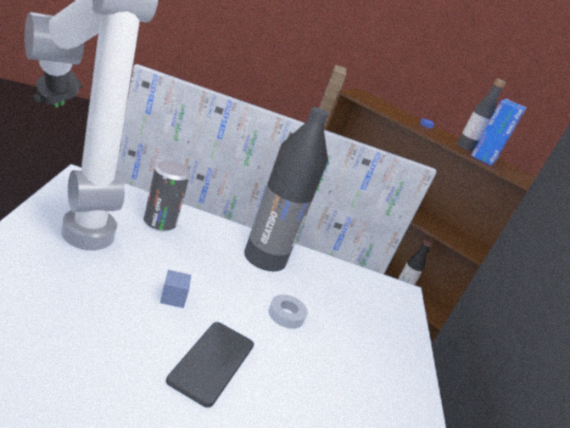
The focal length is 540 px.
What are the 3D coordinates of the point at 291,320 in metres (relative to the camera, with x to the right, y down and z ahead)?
(0.010, 0.175, 0.890)

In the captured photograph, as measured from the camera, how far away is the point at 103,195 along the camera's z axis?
0.862 metres

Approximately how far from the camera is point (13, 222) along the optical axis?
0.897 metres

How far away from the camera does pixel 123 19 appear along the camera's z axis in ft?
2.455

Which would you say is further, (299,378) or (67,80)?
(67,80)

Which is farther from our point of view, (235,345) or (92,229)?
(92,229)

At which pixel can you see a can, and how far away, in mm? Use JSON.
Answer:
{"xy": [166, 195], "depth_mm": 972}

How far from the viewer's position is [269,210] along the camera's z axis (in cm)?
96.6

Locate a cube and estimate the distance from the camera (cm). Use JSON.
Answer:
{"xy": [176, 289], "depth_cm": 83.5}

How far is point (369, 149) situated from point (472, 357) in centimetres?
56.3

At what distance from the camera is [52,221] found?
0.933 metres

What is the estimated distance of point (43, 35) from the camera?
0.801 m

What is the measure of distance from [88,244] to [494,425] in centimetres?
71.5

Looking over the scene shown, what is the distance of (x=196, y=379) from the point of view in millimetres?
733

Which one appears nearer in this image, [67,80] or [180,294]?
[180,294]

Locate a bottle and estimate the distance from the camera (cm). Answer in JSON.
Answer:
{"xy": [288, 194], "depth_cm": 93.9}

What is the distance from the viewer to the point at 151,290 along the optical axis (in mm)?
866

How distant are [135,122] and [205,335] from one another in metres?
0.780

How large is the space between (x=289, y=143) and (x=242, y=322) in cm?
31.0

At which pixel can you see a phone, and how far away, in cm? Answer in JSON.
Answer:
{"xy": [210, 364], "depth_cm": 76.4}

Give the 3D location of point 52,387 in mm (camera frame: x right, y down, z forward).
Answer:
(-289, 215, 656)
